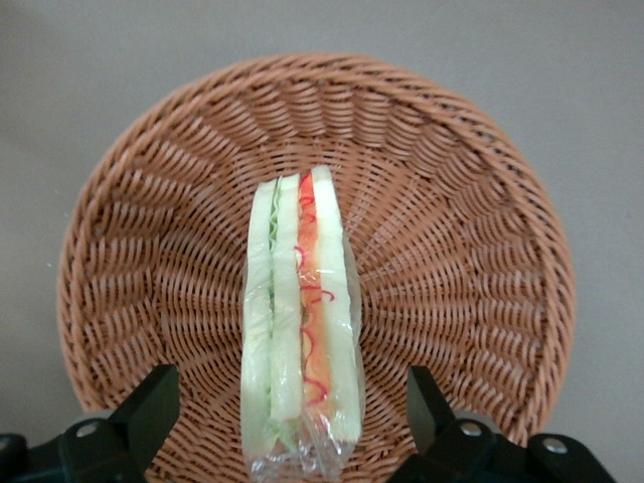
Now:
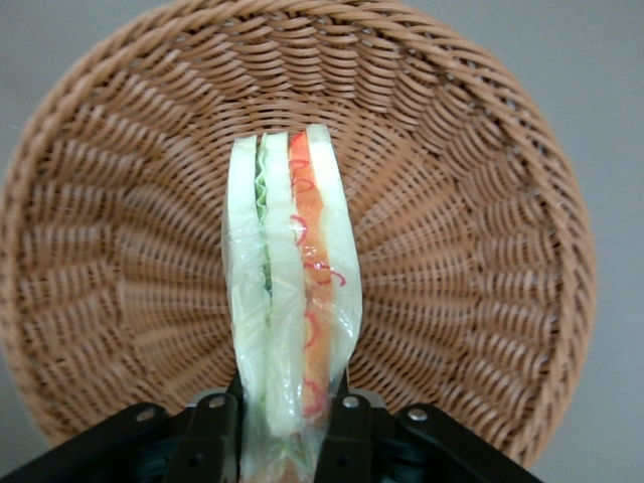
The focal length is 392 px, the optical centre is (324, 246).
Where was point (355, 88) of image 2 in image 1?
[352, 129]
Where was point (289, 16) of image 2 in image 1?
[293, 82]
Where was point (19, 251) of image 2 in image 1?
[81, 300]
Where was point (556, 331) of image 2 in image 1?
[545, 320]
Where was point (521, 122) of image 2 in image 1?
[497, 151]
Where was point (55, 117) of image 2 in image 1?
[105, 184]
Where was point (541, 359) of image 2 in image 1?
[536, 345]
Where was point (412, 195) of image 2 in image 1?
[410, 216]
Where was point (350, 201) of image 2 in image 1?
[358, 227]
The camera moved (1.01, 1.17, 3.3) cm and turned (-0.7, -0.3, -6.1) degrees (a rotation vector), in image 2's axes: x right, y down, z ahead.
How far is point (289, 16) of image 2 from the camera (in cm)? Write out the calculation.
In image 1: (293, 82)
Lens distortion: small
With the camera's turn undone = (293, 82) rotated by (0.7, 0.3, 6.1) degrees = (313, 74)
Disparity in y = 74 - 16 = 58 px
Pixels from centre = 74 - 246 = -172 px
Depth = (focal length * move down - pixels from centre * move ahead) / disparity = (392 * 1.17 - (-172) * 3.3) / 58 = (458.64 - (-567.6)) / 58 = 1026.24 / 58 = 17.7 cm
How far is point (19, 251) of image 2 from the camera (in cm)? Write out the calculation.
In image 1: (81, 300)
Lens distortion: small
With the camera's turn undone = (81, 300) rotated by (0.7, 0.3, 6.1) degrees = (80, 269)
Disparity in x = 80 - 19 = 61 px
Pixels from centre = 80 - 324 = -244 px
Depth = (focal length * move right - pixels from centre * move ahead) / disparity = (392 * 1.01 - (-244) * 3.3) / 61 = (395.92 - (-805.2)) / 61 = 1201.12 / 61 = 19.7 cm
